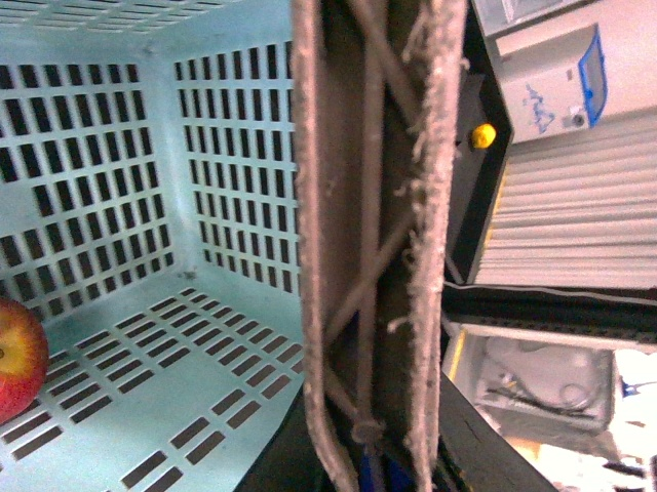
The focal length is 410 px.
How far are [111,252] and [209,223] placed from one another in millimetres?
77

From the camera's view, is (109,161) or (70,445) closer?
(70,445)

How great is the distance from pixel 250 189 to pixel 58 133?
12.9 cm

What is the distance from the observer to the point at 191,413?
24.9 cm

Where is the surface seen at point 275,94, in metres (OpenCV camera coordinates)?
(-0.034, -0.100, 0.262)

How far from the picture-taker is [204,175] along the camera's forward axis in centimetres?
32.2

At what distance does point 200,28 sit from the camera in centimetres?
26.3

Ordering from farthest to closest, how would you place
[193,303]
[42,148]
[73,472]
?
1. [193,303]
2. [42,148]
3. [73,472]

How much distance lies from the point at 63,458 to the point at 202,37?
268mm

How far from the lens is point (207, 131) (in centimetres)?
30.3

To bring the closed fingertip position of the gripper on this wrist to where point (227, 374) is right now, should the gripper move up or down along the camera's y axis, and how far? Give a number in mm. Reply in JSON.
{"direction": "down", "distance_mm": 62}

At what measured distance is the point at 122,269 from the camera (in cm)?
32.3

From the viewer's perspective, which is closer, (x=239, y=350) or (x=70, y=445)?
(x=70, y=445)

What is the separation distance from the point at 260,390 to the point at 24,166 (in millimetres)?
205

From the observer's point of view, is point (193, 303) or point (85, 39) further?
point (193, 303)

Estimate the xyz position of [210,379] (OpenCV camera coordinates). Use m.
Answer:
(-0.078, 0.086, 0.271)

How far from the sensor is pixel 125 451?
226 mm

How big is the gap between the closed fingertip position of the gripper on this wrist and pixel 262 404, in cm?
17.6

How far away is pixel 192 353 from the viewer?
291 mm

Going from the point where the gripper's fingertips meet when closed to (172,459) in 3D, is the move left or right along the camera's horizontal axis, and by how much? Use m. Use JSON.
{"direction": "left", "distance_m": 0.094}

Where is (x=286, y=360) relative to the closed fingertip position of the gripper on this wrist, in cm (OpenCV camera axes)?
(-3.8, 5.5, 18.4)

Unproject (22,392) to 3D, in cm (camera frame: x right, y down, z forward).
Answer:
(-17.7, 8.2, 23.5)

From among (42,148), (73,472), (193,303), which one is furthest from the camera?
(193,303)

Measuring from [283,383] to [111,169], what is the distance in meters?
0.20

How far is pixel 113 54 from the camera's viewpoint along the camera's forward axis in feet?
0.91

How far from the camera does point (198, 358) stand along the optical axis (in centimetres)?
28.7

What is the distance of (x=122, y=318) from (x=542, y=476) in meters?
0.33
